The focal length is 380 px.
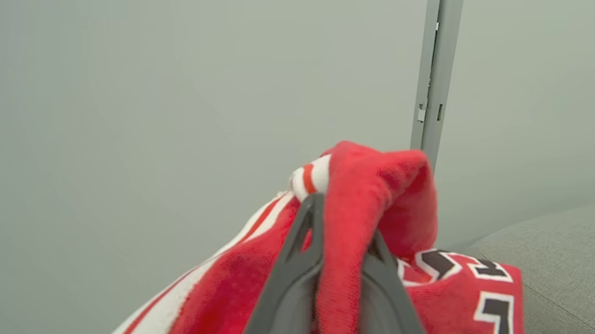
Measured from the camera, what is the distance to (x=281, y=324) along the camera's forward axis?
0.216ft

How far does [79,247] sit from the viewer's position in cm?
56.8

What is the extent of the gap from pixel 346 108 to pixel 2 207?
531 mm

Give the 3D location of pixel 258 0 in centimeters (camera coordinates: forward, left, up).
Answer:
(55.8, 5.4, 24.1)

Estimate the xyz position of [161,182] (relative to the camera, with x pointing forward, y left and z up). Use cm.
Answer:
(58.5, 20.5, -2.4)

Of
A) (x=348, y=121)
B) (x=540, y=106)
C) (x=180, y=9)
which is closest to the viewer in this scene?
(x=180, y=9)

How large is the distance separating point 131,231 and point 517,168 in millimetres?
868

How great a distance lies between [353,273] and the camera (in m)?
0.075

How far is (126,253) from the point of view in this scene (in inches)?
23.51

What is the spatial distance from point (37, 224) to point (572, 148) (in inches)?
47.02

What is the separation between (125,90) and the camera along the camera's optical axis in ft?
1.734

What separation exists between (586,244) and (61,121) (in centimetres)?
73.9

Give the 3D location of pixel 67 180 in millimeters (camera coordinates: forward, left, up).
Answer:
(535, 316, -19)

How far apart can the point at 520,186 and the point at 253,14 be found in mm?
788

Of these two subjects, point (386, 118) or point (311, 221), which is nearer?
point (311, 221)

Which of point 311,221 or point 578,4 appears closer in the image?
point 311,221

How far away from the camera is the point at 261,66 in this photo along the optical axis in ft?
1.934

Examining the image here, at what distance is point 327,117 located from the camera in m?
0.660

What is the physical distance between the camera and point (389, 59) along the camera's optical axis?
2.201 ft

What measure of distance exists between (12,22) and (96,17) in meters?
0.091

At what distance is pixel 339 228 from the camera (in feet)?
0.277

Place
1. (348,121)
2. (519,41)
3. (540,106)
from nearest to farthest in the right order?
(348,121)
(519,41)
(540,106)

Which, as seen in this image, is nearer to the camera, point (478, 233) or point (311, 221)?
point (311, 221)
